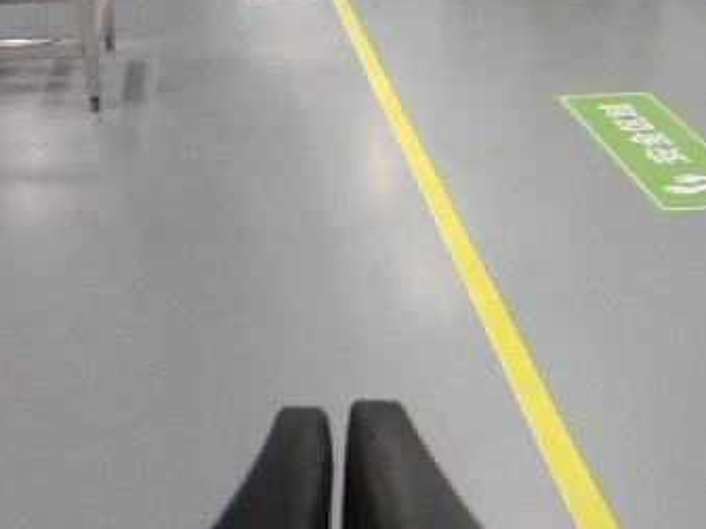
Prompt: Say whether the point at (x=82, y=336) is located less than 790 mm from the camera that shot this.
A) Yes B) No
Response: B)

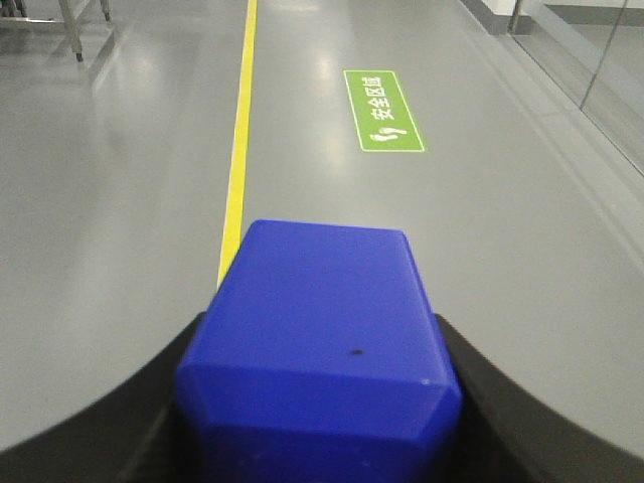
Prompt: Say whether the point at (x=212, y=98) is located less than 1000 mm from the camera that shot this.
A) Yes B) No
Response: B)

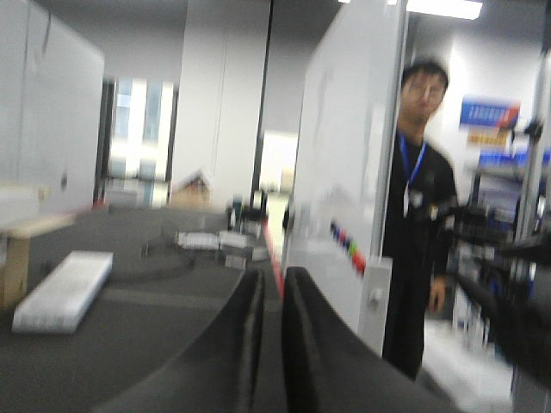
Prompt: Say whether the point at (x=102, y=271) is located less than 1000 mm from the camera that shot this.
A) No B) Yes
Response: A)

